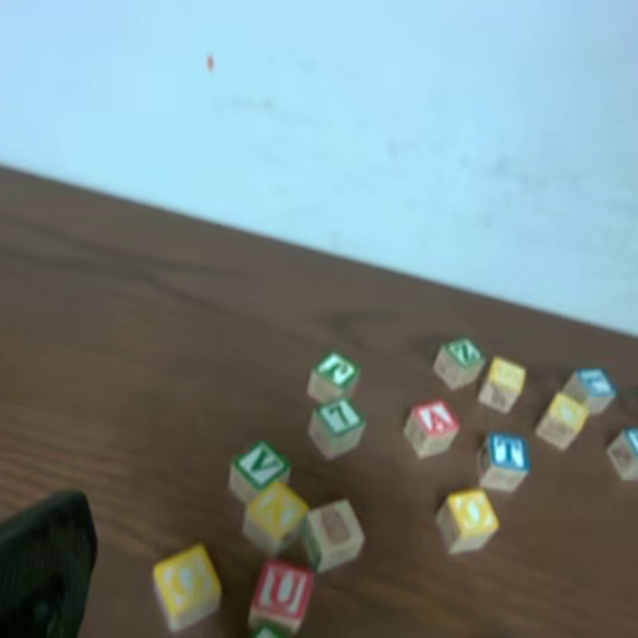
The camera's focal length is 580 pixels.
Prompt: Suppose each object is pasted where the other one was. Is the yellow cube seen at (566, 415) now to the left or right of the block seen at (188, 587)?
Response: Left

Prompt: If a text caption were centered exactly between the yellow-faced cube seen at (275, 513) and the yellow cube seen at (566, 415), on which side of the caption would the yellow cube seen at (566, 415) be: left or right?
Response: Right

